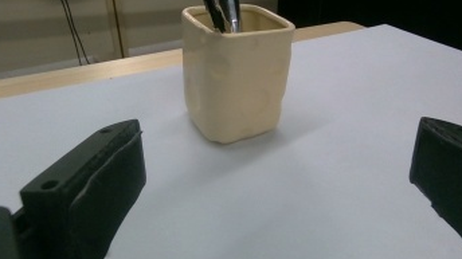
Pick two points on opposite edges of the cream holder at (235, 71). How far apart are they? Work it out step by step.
Real size ≈ 9.7 cm
Opposite edges: (183, 75), (287, 72)
Size in pixels = sqrt((287 - 183)^2 + (75 - 72)^2) = 104 px
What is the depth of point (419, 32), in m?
1.097
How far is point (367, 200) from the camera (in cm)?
23.5
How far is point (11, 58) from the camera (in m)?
1.143
